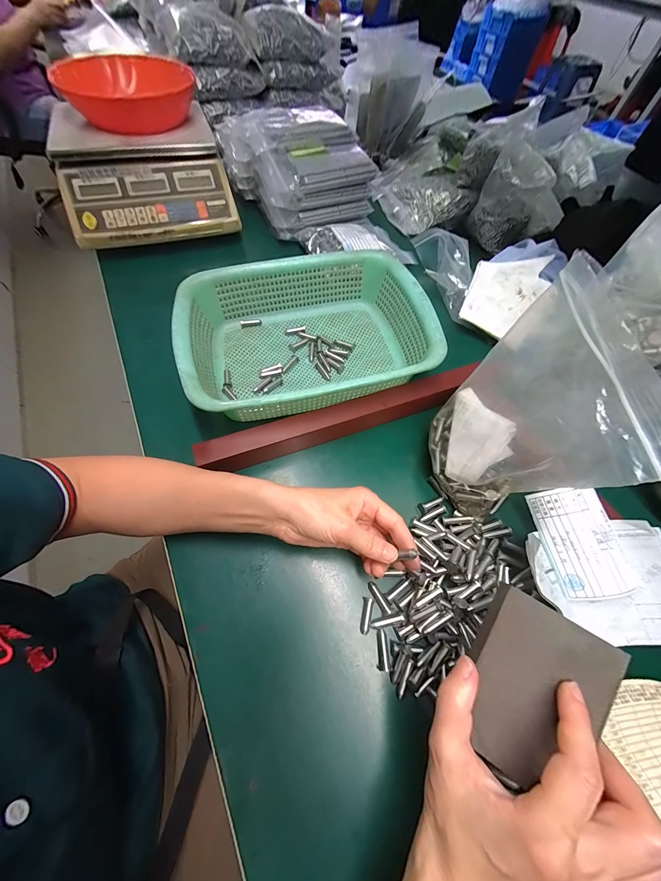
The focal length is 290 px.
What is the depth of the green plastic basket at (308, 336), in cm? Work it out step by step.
Opposite edges: (174, 360), (436, 312)
Actual size ~ 34.2 cm
Apparent size = sqrt((436 - 174)**2 + (360 - 312)**2) = 266 px
Distance from the camera = focal length * actual size / apparent size = 290 * 34.2 / 266 = 37.3 cm
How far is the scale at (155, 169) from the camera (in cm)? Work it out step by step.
Opposite edges: (56, 179), (228, 179)
Actual size ~ 29.6 cm
Apparent size = 228 - 56 = 172 px
Distance from the camera = focal length * actual size / apparent size = 290 * 29.6 / 172 = 49.9 cm
